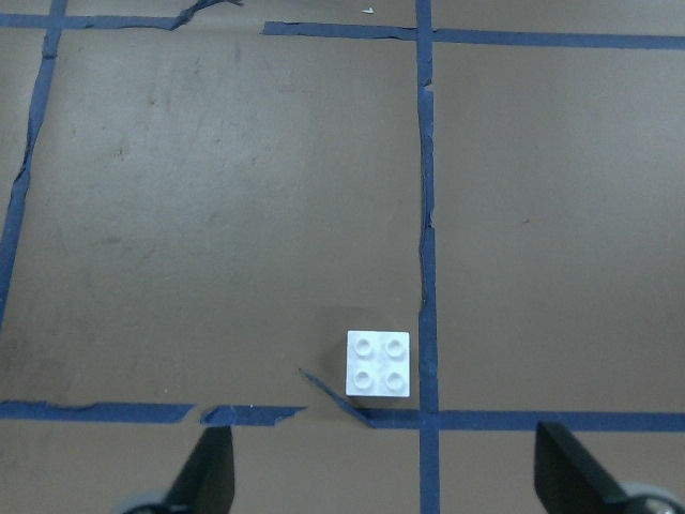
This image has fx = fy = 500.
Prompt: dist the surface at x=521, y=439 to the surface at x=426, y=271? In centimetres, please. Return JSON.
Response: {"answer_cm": 10.2}

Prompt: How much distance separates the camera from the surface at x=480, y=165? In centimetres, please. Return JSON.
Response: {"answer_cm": 30.2}

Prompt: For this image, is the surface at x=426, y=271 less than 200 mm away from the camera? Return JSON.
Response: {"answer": false}

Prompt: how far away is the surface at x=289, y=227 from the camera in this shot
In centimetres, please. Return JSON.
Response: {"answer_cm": 29.0}

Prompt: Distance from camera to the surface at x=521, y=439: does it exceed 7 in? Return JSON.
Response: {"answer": true}

